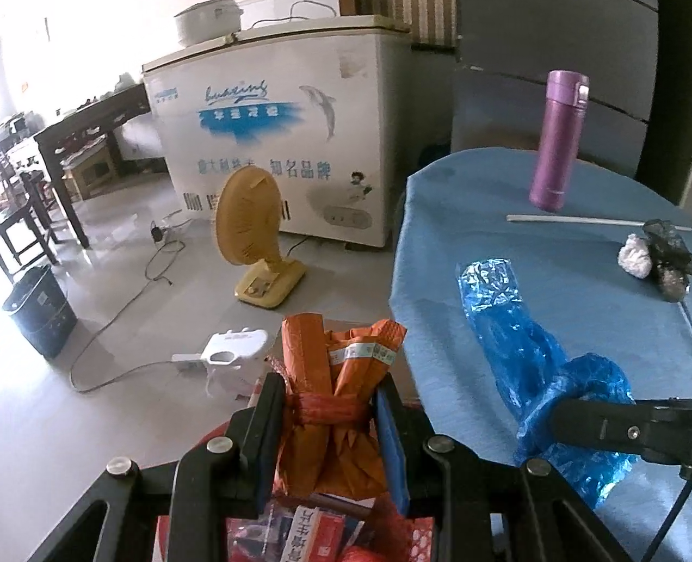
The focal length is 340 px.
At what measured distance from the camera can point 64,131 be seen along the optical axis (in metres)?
1.26

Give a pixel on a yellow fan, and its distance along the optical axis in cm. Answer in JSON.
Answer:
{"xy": [252, 239], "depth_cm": 105.2}

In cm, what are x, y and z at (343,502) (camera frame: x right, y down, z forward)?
(0.0, 22.5, 28.7)

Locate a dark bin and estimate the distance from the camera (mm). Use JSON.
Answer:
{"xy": [42, 312], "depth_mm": 890}

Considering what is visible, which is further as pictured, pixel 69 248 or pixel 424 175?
pixel 69 248

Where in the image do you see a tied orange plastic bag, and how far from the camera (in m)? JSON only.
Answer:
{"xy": [344, 401], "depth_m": 0.100}

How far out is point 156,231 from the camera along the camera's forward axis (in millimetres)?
1468

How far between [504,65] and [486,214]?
544 mm

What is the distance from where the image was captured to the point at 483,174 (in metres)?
0.54

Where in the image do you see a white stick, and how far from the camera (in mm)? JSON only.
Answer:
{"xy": [592, 220], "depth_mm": 428}

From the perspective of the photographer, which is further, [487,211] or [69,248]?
[69,248]

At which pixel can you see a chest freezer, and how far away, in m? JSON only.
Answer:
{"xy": [288, 129], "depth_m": 1.067}

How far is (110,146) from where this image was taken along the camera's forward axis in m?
2.26

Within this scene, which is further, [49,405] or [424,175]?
[49,405]

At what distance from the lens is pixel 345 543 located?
0.835 ft

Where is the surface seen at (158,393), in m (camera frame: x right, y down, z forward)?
(-0.580, 0.346, 0.880)

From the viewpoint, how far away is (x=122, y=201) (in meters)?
2.01

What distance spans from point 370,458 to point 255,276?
45.30 inches

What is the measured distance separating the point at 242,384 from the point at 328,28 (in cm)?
104.1

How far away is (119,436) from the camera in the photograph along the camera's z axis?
29.91 inches

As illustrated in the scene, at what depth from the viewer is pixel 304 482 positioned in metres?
0.09

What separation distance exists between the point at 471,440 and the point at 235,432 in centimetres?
20.4

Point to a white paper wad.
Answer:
[635,255]
